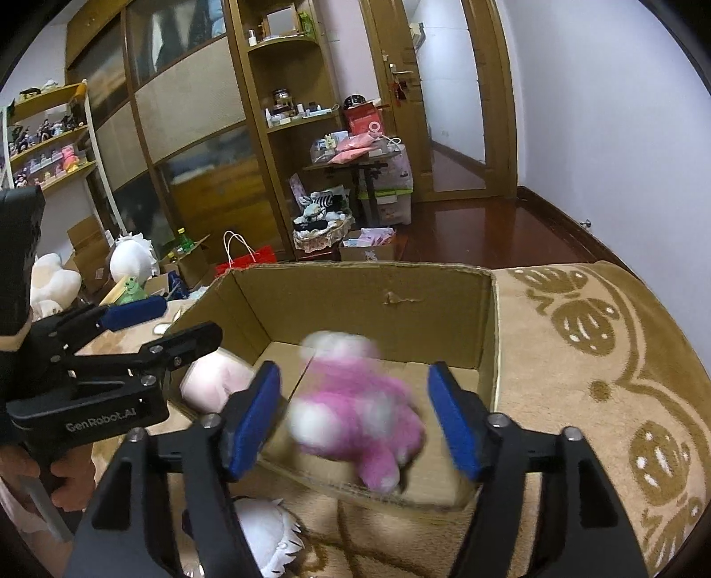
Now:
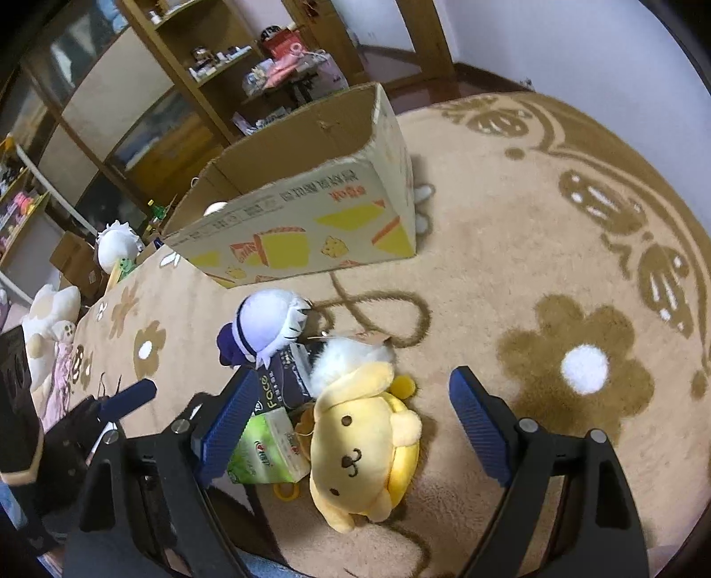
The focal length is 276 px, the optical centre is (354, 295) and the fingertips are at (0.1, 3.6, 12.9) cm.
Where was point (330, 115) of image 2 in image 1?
[405, 288]
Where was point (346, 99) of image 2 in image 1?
[436, 277]
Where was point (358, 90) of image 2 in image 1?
[458, 270]
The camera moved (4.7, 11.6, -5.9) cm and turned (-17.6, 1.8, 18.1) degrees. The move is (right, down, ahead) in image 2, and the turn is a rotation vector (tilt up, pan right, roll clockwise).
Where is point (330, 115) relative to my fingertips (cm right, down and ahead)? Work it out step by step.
In image 1: (405, 288)
Lens distortion: too large to triangulate
Depth ≈ 24.6 cm
Right of the camera ≈ -2.6 cm
Down from the camera ≈ -19.1 cm
From the fingertips = (right, down, depth) - fingertips = (-2.6, -19.1, 24.6) - (0.1, 3.6, 12.9) = (-2.7, -22.7, 11.7) cm
Between the fingers? no
